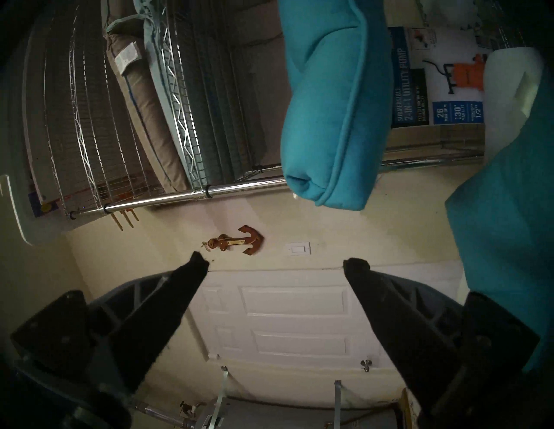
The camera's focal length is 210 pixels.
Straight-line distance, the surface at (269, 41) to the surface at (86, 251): 1.976 meters.
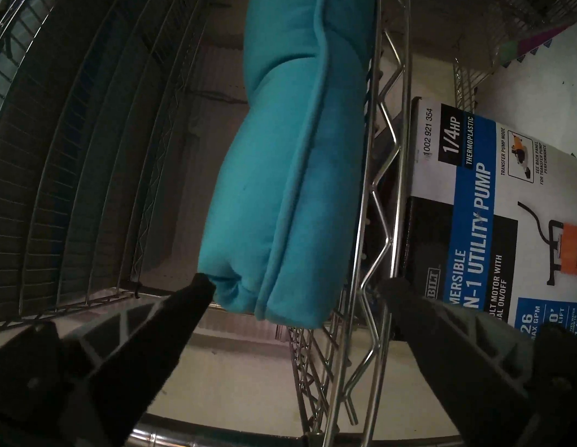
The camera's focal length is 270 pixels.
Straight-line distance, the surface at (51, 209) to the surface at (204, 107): 0.552 meters.
